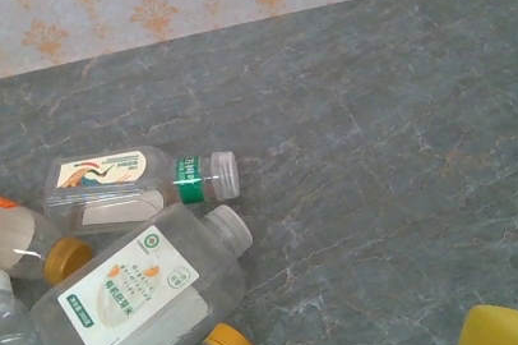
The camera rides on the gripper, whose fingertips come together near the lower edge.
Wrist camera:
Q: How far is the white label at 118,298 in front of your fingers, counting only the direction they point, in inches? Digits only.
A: 7.7
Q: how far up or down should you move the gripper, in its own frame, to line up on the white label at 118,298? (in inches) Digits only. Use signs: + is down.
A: 6.9
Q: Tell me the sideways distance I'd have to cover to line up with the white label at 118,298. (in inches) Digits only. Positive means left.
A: 2.5
